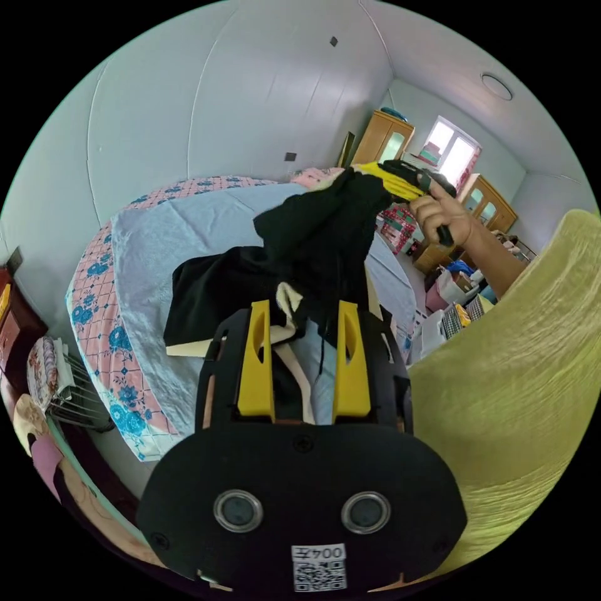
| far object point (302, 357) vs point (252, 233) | point (252, 233) |
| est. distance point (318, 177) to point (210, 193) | 151 centimetres |
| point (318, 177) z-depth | 180 centimetres |
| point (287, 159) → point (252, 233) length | 175 centimetres |
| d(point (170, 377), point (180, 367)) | 3 centimetres |
